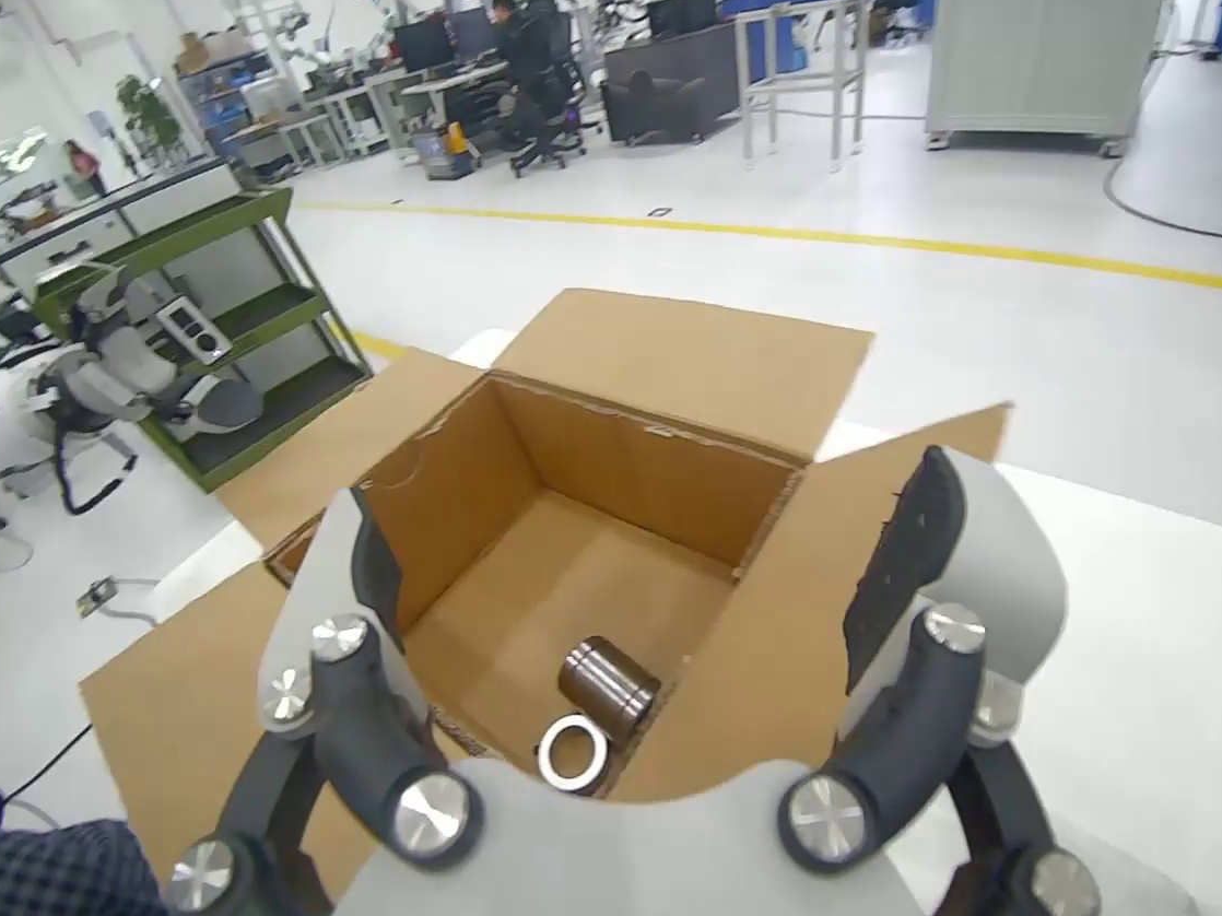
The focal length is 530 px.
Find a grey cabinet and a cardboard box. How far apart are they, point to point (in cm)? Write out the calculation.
Grey cabinet: pixel (1035, 44), depth ≈ 233.9 cm
Cardboard box: pixel (639, 481), depth ≈ 45.1 cm
Difference across the image ≈ 284.8 cm
Depth difference = 233.9 - 45.1 = 188.8 cm
Total distance = √(difference across the image² + depth difference²) = √(284.8² + 188.8²) = 341.7 cm
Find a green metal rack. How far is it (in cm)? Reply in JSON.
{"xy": [275, 321], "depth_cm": 160.5}
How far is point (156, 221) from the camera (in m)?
1.484
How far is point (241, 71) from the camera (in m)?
4.796
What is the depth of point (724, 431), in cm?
35.0
